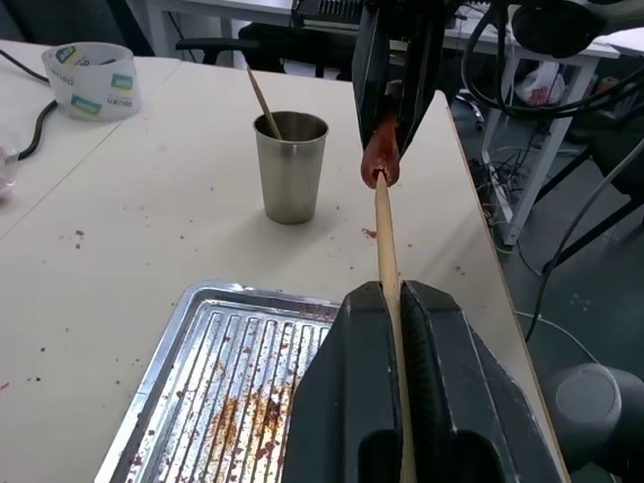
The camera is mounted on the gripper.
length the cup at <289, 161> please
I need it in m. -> I'd guess 0.101 m.
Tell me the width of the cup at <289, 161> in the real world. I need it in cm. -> Maybe 5.2 cm.
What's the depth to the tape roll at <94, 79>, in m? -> The depth is 0.516 m.
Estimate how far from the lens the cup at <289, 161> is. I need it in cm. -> Estimated at 37.0 cm.
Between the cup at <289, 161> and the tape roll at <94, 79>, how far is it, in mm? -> Straight line: 320 mm.
